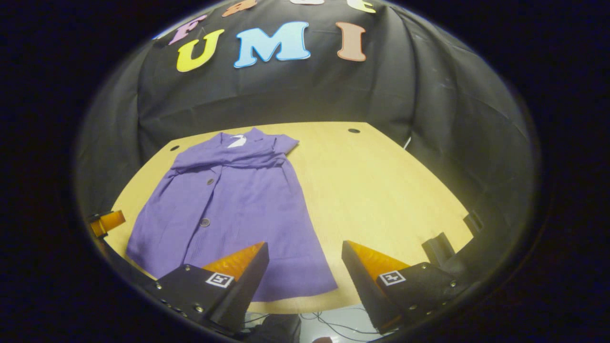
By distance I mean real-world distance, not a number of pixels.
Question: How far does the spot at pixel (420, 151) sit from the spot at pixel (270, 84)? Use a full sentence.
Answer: The 3D distance between the spot at pixel (270, 84) and the spot at pixel (420, 151) comes to 31.8 in.

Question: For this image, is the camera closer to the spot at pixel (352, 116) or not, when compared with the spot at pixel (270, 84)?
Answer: no

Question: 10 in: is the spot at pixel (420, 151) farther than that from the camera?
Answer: yes

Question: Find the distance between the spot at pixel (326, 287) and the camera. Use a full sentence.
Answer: The camera is separated from the spot at pixel (326, 287) by 5.9 in.

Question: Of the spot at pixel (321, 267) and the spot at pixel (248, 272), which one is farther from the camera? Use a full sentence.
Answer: In this photo, of the spot at pixel (248, 272) and the spot at pixel (321, 267), the more distant one is the spot at pixel (321, 267).

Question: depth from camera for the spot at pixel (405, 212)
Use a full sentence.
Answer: The photo places the spot at pixel (405, 212) at a depth of 10.0 in.

